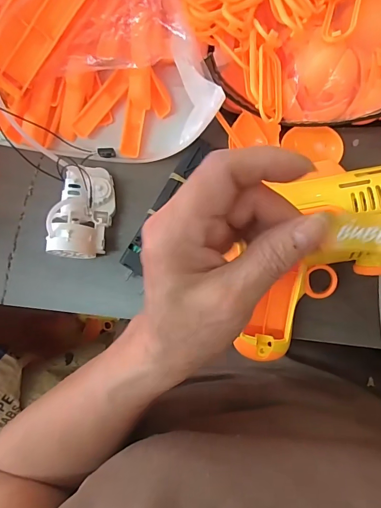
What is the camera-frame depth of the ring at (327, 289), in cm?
25.8
